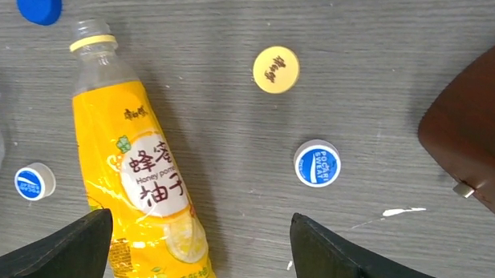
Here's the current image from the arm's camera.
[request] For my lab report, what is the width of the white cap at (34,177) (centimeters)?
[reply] 3.4 cm.
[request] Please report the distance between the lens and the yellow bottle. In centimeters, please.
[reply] 22.8 cm.
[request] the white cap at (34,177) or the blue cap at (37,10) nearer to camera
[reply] The blue cap.
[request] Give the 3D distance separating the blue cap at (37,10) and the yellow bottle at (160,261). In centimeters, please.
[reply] 19.9 cm.
